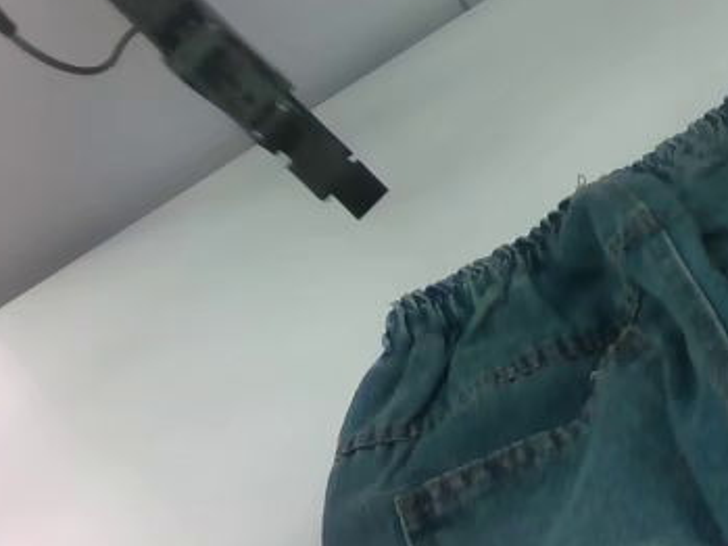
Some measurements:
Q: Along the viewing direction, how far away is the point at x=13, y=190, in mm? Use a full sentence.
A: From the lens, the point at x=13, y=190 is about 847 millimeters away.
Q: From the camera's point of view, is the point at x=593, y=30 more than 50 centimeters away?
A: Yes.
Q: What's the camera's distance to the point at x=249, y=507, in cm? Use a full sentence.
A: The point at x=249, y=507 appears at a camera distance of 51.7 centimeters.
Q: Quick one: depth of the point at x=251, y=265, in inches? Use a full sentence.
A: The z-distance from the camera to the point at x=251, y=265 is 28.1 inches.
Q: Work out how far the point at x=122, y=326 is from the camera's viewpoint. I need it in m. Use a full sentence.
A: The depth of the point at x=122, y=326 is 0.737 meters.
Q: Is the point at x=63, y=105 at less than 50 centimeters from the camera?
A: No.
